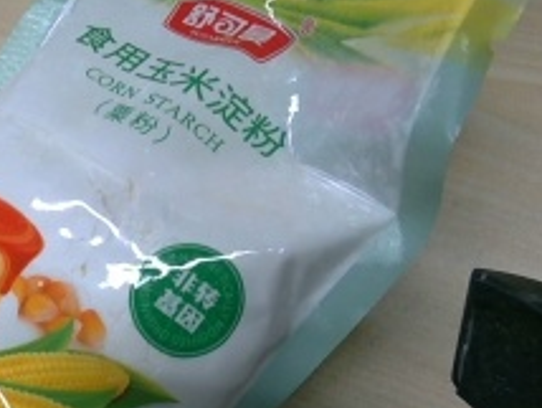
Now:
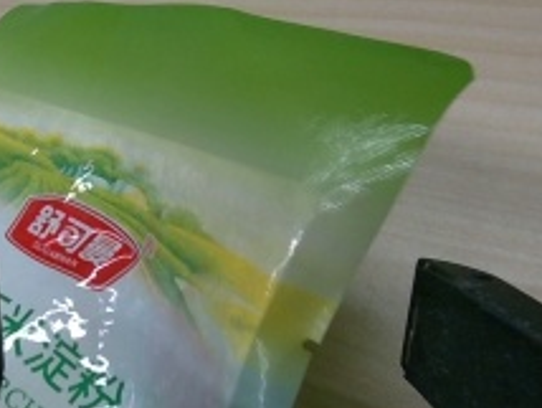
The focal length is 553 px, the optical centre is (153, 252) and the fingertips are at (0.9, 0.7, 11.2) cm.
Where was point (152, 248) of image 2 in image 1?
[310, 28]
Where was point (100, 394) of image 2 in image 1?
[267, 137]
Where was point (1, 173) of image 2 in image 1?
out of view
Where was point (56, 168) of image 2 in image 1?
out of view
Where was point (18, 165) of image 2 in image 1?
out of view
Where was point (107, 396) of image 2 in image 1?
[273, 140]
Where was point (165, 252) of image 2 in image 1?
[330, 24]
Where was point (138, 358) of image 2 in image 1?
[299, 110]
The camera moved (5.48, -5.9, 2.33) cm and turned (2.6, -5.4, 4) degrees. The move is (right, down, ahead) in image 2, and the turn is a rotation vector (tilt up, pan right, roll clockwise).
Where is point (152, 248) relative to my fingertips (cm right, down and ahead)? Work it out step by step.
Match in image 1: (310, 28)
Lens distortion: small
Without the rotation = (310, 28) rotated by (-2.6, 5.4, -4) degrees = (349, 38)
Disparity in y = 38 - 248 = -210 px
Pixels from centre = 38 - 252 = -214 px
Depth = (focal length · move down - pixels from centre · move ahead) / disparity = (553 · (-5.9) - (-214) · 2.33) / (-210) = (-3262.7 - (-498.62)) / (-210) = -2764.08 / (-210) = 13.2 cm
Right of the camera = (x - centre x) · depth / focal length = (152 - 153) · 13.2 / 553 = 0.0 cm
Down from the camera = (y - centre y) · depth / focal length = (248 - 252) · 13.2 / 553 = -0.1 cm
From the fingertips = (right, down, depth) - fingertips = (0.0, -0.1, 13.2) - (0.9, 0.7, 11.2) = (-0.9, -0.8, 2.0) cm
Between the fingers? no
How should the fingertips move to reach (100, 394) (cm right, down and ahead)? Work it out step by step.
Match in image 1: (267, 137)
Lens distortion: small
Without the rotation = (267, 137) rotated by (-2.6, 5.4, -4) degrees = (314, 151)
Disparity in y = 151 - 394 = -243 px
Pixels from centre = 151 - 252 = -101 px
Depth = (focal length · move down - pixels from centre · move ahead) / disparity = (553 · (-5.9) - (-101) · 2.33) / (-243) = (-3262.7 - (-235.33)) / (-243) = -3027.37 / (-243) = 12.5 cm
Right of the camera = (x - centre x) · depth / focal length = (100 - 153) · 12.5 / 553 = -1.2 cm
Down from the camera = (y - centre y) · depth / focal length = (394 - 252) · 12.5 / 553 = 3.2 cm
From the fingertips = (right, down, depth) - fingertips = (-1.2, 3.2, 12.5) - (0.9, 0.7, 11.2) = (-2.1, 2.5, 1.3) cm
Between the fingers? no
